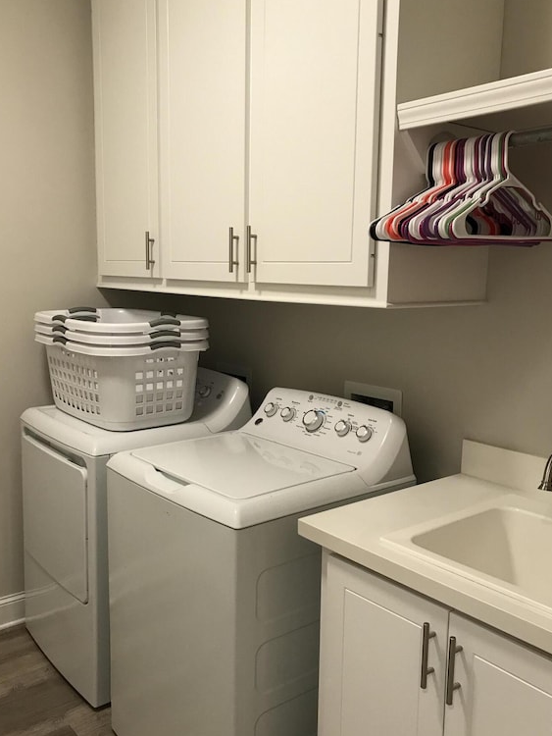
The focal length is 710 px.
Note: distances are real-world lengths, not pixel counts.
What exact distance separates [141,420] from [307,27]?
124 cm

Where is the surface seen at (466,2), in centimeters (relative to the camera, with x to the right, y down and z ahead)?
(44, -85, 168)

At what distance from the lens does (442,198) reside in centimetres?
153

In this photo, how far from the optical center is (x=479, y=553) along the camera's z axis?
5.43 ft

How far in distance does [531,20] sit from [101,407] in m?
1.60

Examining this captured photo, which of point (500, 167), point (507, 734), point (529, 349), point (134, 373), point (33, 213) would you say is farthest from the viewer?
point (33, 213)

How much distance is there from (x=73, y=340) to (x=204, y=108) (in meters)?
0.81

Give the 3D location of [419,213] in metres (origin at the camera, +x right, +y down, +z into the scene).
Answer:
(0.30, -0.32, 1.49)

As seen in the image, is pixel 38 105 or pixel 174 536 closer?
pixel 174 536

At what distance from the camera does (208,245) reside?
216 centimetres

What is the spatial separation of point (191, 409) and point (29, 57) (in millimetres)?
1405

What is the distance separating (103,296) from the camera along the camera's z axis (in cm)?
287

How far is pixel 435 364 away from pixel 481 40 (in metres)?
0.83

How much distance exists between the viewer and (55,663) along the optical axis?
2.47m

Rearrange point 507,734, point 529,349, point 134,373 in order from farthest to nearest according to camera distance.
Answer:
1. point 134,373
2. point 529,349
3. point 507,734

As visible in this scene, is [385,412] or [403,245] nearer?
[403,245]

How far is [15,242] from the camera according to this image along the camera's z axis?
2.61 m

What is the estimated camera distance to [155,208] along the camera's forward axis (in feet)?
7.83

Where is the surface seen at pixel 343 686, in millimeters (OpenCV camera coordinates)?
(147, 691, 1534)

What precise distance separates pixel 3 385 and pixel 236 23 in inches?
59.8

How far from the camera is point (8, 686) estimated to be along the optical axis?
2381mm

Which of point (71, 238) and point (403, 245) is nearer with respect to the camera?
point (403, 245)

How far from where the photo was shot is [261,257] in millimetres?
1968
